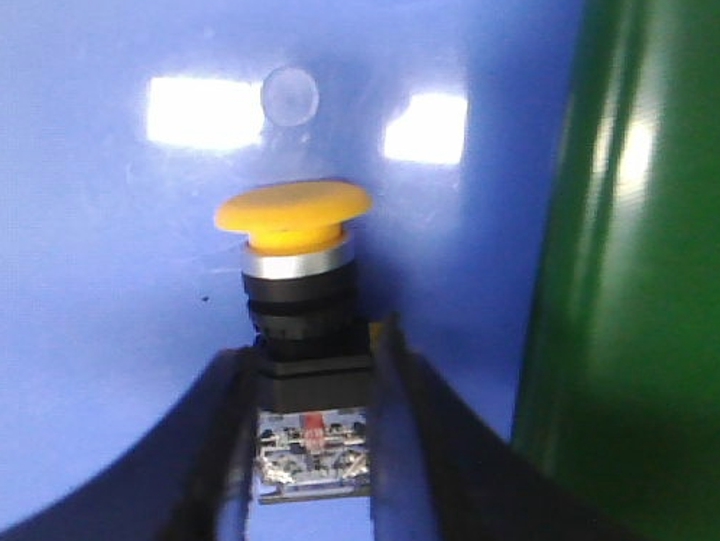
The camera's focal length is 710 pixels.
Q: What's the z-distance of point (x=470, y=42) from the camera? [centimeters] A rough figure will do. Tell me briefly.
A: By my estimate, point (x=470, y=42) is 17 cm from the camera.
Q: I need to know: is point (x=538, y=427) over 10 cm from the camera?
A: yes
Q: Looking at this photo, what's the depth of point (x=331, y=245)? [centimeters] A rough figure will do. Tell me briefly.
A: The camera sees point (x=331, y=245) at a depth of 15 cm.
Q: Taking point (x=709, y=32) as the closer one, how much farther is point (x=703, y=528)? [centimeters] A rough figure will do. Answer in a sentence.
A: From the viewpoint, point (x=703, y=528) is farther than point (x=709, y=32) by approximately 2 cm.
Q: How much is the distance from point (x=703, y=528) to point (x=331, y=245)? [centimeters] A rough figure will do. Tell me briefly.
A: Point (x=703, y=528) and point (x=331, y=245) sit about 9 cm from each other.
